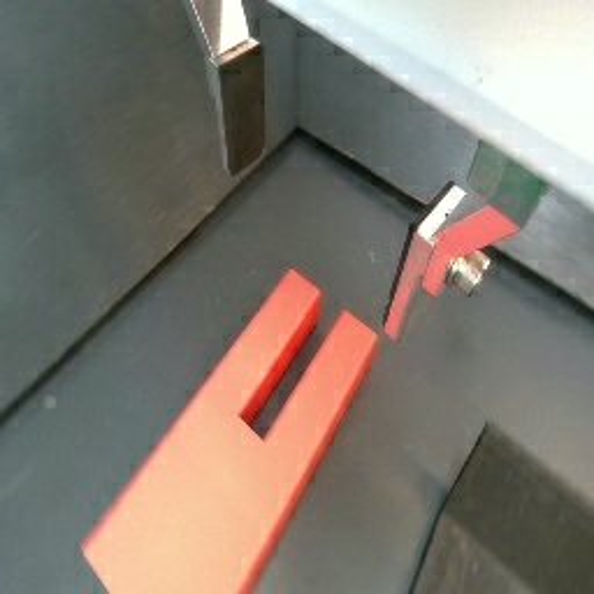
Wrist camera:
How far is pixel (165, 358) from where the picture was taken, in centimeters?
22.3 cm

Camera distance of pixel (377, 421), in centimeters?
20.8 cm

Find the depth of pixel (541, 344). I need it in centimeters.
23.4 cm

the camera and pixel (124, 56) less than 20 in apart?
yes

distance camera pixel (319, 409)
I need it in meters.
0.185 m

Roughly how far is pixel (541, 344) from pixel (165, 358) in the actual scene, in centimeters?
24.1 cm

